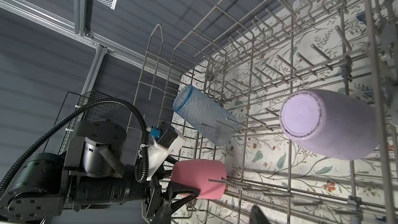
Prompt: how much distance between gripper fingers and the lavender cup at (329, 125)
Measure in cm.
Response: 14.1

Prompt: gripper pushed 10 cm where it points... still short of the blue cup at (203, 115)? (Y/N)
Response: Y

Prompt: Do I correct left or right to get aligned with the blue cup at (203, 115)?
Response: left

